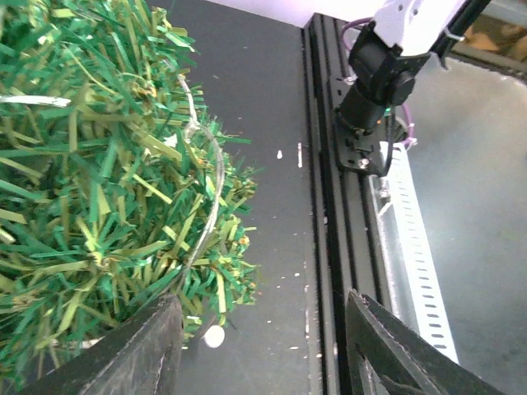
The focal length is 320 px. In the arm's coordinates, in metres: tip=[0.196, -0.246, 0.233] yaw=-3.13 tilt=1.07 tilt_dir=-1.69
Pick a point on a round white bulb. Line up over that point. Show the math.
Round white bulb: pixel (215, 335)
Going straight down, the gripper lands at: (204, 382)
Offset right in the image ≈ 0.002 m
Offset up in the image ≈ 0.032 m
Image right, in the arm's axes = (cos(yaw), sin(yaw)) = (cos(-3.13), sin(-3.13)) = (-1.000, -0.012)
Image up, in the arm's axes = (-sin(yaw), cos(yaw)) = (0.012, -1.000)
Move = offset right * image right + offset up * image up = 0.002 * (-1.000, -0.012) + 0.032 * (0.012, -1.000) = (-0.002, -0.032) m
Target = tip + move = (0.196, -0.246) + (-0.002, -0.032) = (0.194, -0.278) m
Length of the move = sqrt((-0.002)^2 + (-0.032)^2) = 0.032 m
Lined up to begin with (within 0.02 m)? 0.032 >= 0.02, so no
